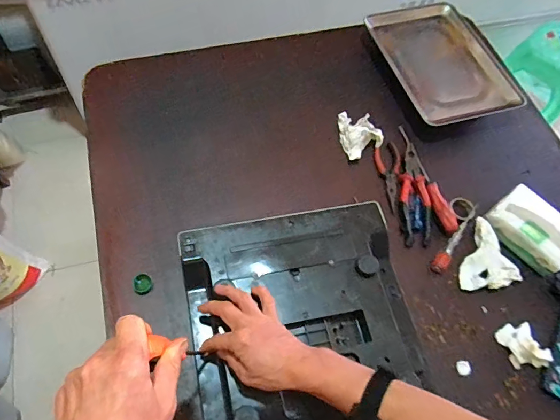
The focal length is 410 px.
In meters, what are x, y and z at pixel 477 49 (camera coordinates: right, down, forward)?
(0.450, -0.367, 0.968)

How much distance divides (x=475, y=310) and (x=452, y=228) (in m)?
0.143

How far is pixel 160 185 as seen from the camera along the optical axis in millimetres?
764

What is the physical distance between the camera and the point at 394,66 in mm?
899

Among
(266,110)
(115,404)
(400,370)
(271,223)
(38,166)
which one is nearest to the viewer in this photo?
(115,404)

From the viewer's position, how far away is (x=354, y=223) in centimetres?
66.3

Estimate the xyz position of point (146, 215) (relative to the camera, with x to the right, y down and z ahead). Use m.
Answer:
(-0.248, 0.010, 0.737)

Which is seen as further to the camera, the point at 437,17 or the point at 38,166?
the point at 38,166

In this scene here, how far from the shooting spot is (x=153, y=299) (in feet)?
2.164

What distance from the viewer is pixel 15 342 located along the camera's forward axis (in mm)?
1248

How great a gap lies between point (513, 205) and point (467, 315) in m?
0.209

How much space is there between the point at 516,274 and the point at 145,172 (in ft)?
2.271

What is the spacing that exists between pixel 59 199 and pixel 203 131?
95.1cm

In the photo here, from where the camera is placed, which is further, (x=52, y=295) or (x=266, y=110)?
(x=52, y=295)

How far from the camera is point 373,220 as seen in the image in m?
0.668

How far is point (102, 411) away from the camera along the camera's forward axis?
11.40 inches

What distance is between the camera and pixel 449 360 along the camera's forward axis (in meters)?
0.671

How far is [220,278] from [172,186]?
25.5 centimetres

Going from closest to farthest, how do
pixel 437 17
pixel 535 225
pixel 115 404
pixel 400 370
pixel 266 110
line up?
pixel 115 404 → pixel 400 370 → pixel 535 225 → pixel 266 110 → pixel 437 17

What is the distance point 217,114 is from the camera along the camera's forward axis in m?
0.852

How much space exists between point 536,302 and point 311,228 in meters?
0.411

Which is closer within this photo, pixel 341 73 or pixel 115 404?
pixel 115 404

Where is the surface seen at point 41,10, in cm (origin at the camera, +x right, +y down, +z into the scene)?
(-67.0, -56.2, 109.6)
